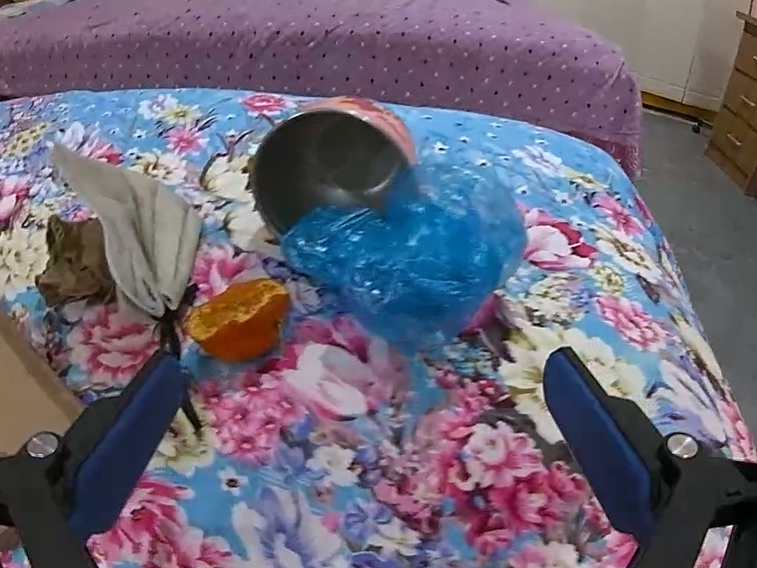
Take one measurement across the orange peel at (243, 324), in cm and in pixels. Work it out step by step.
Actual span ≈ 3.0 cm
Edges: (223, 291), (264, 356)
Span in the image = sqrt((264 - 223)^2 + (356 - 291)^2) = 77 px
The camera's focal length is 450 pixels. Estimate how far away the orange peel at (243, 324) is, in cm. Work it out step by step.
Distance from the camera = focal length * actual span / span in the image = 450 * 3.0 / 77 = 17.5 cm
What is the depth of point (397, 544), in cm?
11.5
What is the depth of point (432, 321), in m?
0.159
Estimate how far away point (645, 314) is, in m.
0.187
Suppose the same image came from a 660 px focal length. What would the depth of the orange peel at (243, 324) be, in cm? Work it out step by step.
Distance from the camera = focal length * actual span / span in the image = 660 * 3.0 / 77 = 25.7 cm
